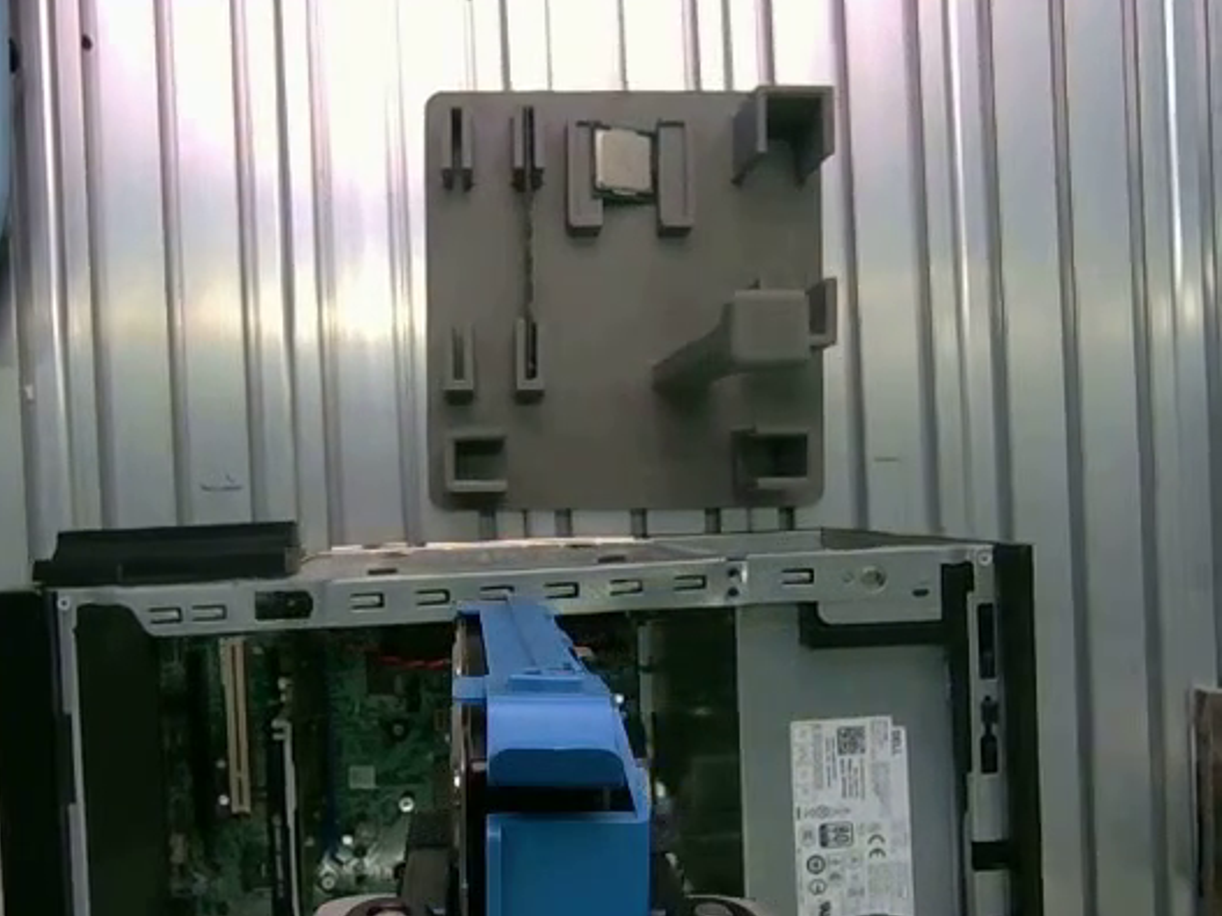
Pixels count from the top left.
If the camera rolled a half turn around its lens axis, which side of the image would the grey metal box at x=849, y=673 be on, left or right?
left

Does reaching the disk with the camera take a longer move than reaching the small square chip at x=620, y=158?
no

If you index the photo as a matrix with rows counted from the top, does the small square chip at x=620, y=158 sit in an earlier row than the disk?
yes

